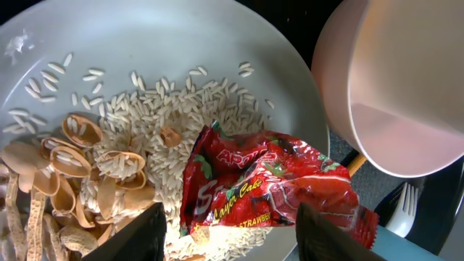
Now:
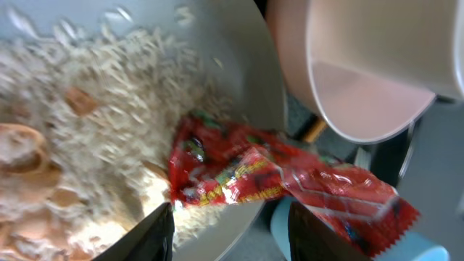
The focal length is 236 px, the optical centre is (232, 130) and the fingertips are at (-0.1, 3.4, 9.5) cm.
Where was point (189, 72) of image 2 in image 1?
[248, 112]
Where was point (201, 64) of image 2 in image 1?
[257, 106]
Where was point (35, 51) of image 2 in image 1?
[143, 100]
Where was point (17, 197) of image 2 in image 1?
[123, 205]
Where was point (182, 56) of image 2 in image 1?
[243, 100]
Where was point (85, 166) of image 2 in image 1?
[170, 185]
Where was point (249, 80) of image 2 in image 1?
[296, 118]
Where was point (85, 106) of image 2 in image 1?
[173, 140]
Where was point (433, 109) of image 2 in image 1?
out of view
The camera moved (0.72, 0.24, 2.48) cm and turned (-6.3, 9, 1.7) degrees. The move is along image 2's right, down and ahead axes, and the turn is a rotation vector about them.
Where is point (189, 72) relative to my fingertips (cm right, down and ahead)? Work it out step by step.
Same point in image 1: (248, 112)
Lens distortion: small
Corrected for the turn = (248, 112) rotated by (6.3, -9, -1.7) degrees = (210, 86)
Disparity in x = 210 - 189 = 21 px
Pixels from centre = 210 - 232 = -22 px
Depth = (focal length * move right - pixels from centre * move ahead) / disparity = (236 * 0.72 - (-22) * 2.48) / 21 = (169.92 - (-54.56)) / 21 = 224.48 / 21 = 10.7 cm
Right of the camera = (x - centre x) * depth / focal length = (189 - 232) * 10.7 / 236 = -1.9 cm
Down from the camera = (y - centre y) * depth / focal length = (72 - 130) * 10.7 / 236 = -2.6 cm
From the fingertips = (right, down, depth) - fingertips = (-1.9, -2.6, 10.7) - (-0.1, 3.4, 9.5) = (-1.8, -6.0, 1.2) cm
Between the fingers? no
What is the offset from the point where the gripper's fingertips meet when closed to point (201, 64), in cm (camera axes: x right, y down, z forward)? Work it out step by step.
Same point in image 1: (257, 106)
Lens distortion: small
Corrected for the turn = (257, 106) rotated by (6.3, -9, -1.7) degrees = (219, 79)
Disparity in x = 219 - 201 = 18 px
Pixels from centre = 219 - 232 = -13 px
Depth = (focal length * move right - pixels from centre * move ahead) / disparity = (236 * 0.72 - (-13) * 2.48) / 18 = (169.92 - (-32.24)) / 18 = 202.16 / 18 = 11.2 cm
Right of the camera = (x - centre x) * depth / focal length = (201 - 232) * 11.2 / 236 = -1.5 cm
Down from the camera = (y - centre y) * depth / focal length = (64 - 130) * 11.2 / 236 = -3.1 cm
From the fingertips = (right, down, depth) - fingertips = (-1.5, -3.1, 11.2) - (-0.1, 3.4, 9.5) = (-1.4, -6.5, 1.7) cm
Between the fingers? no
